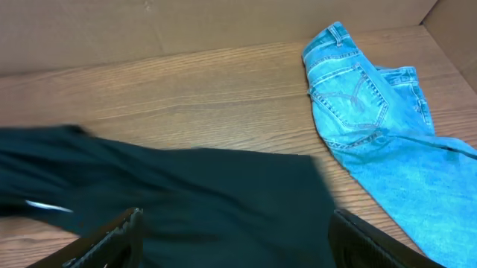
Report the distance the jeans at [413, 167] lies ahead of the fingertips along the gripper's heading. I need it in inches.
=> 11.2 in
How far should the hand move laterally to line up with the jeans in inches?
=> 12.0 in to the right
gripper pushed 20 in where it points... still short of the black fabric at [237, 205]? Write 1 for yes and 0 for no.
=> 0
